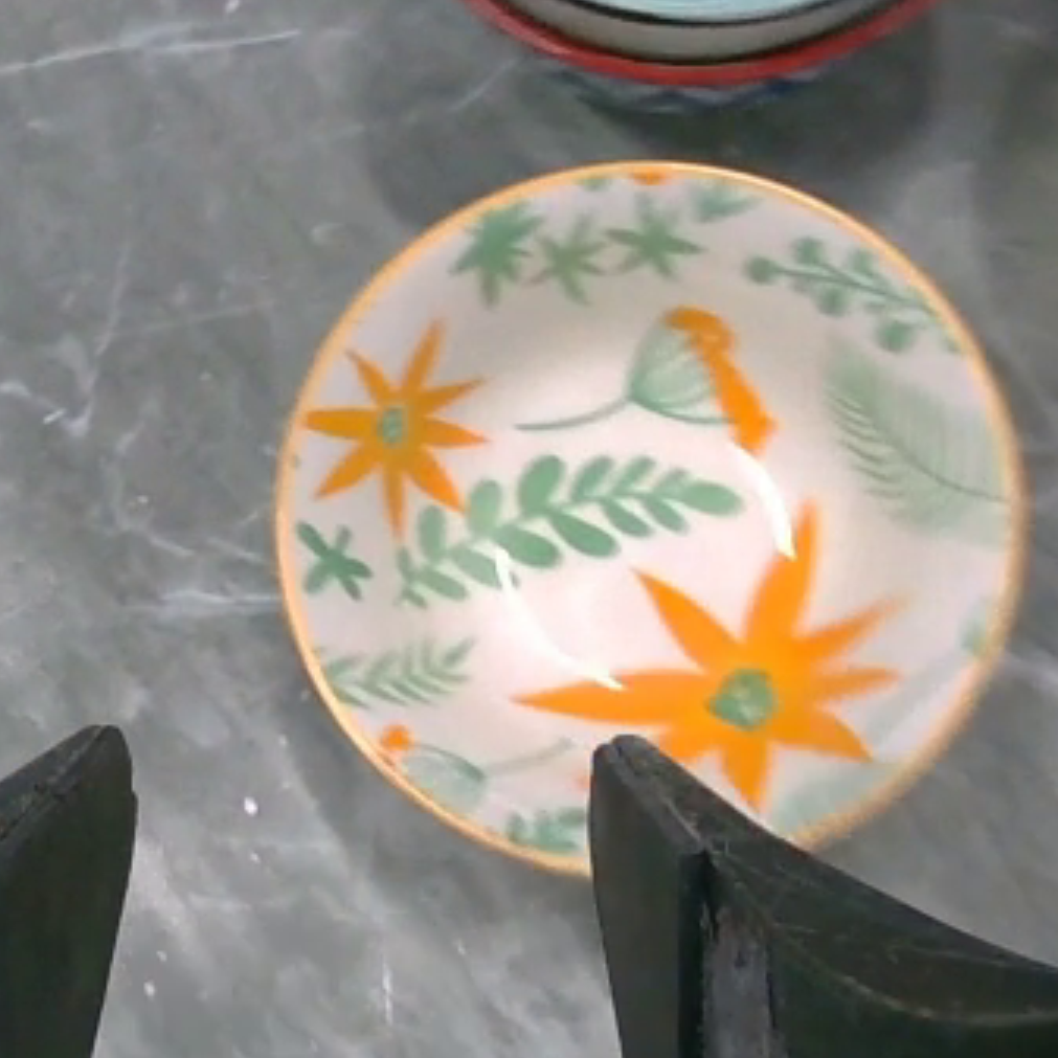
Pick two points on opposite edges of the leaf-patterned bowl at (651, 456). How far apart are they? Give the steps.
Real span ≈ 12.1 cm
Opposite edges: (277, 553), (1019, 466)
Span in the image = √((1019 - 277)² + (553 - 466)²) = 747 px
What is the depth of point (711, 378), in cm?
24.2
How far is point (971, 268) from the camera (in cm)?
25.3
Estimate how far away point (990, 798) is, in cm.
24.1
